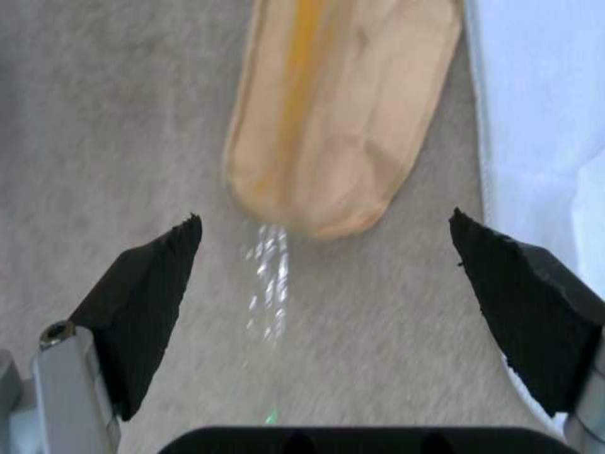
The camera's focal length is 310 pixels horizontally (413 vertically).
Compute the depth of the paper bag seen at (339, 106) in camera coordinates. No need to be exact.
Depth: 6 inches.
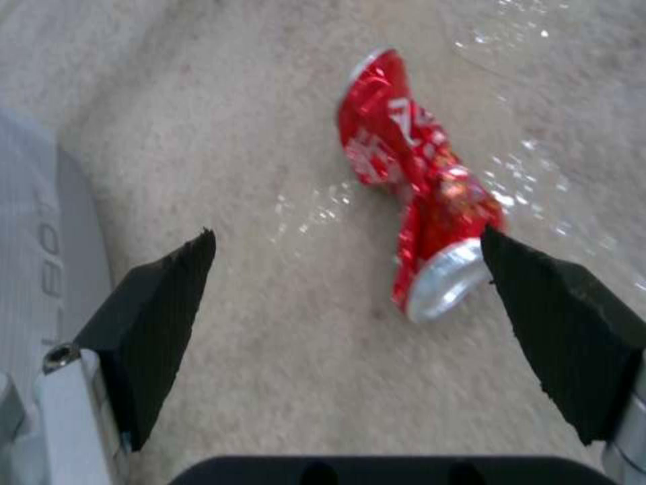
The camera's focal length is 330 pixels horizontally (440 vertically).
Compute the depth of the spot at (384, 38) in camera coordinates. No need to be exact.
Depth: 10 inches.
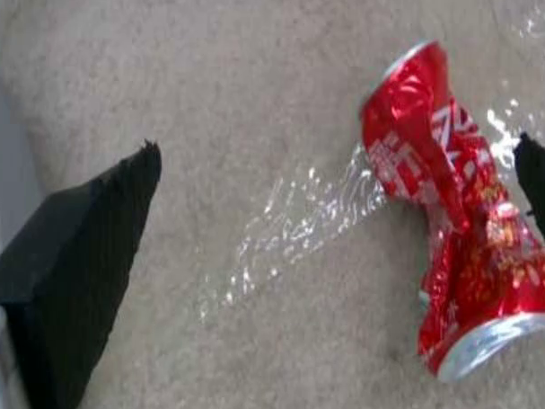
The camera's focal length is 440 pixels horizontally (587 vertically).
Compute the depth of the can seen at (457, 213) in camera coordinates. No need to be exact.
Depth: 8 inches.
